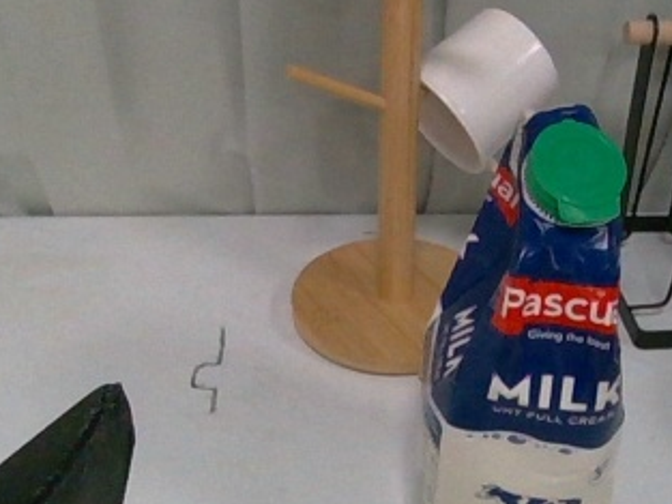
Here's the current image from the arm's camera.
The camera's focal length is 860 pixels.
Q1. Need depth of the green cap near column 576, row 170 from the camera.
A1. approximately 257 mm

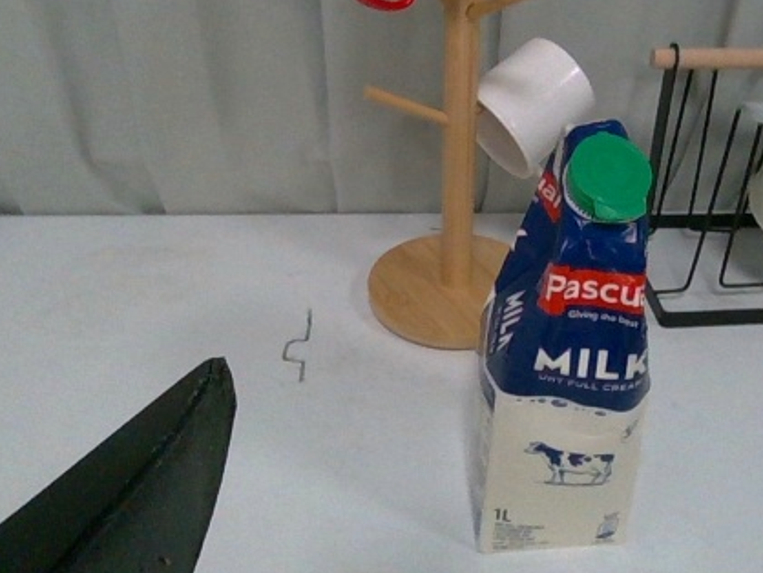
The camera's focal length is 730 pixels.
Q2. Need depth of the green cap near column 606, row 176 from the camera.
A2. approximately 258 mm

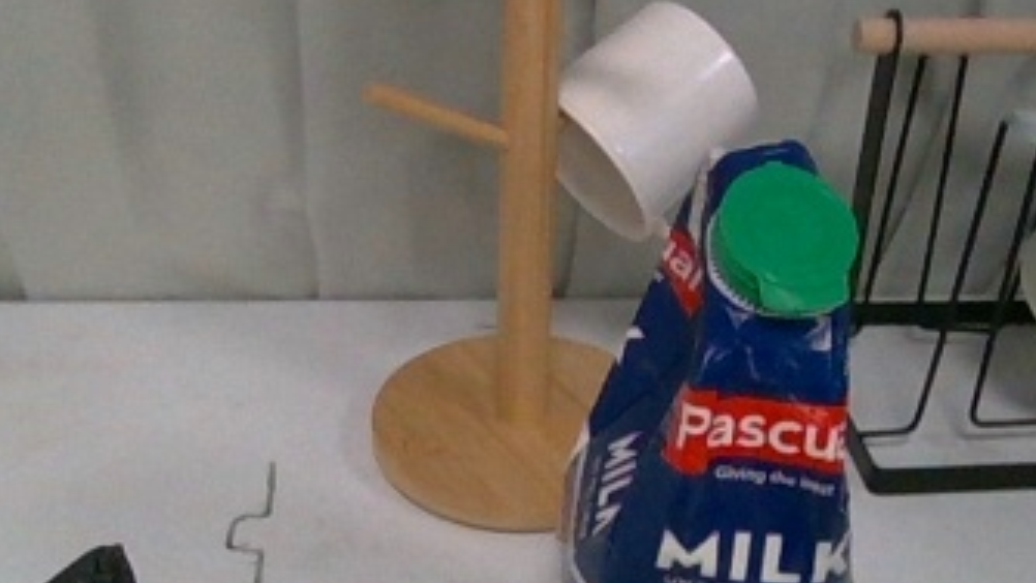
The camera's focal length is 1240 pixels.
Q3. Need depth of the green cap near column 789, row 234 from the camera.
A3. approximately 256 mm

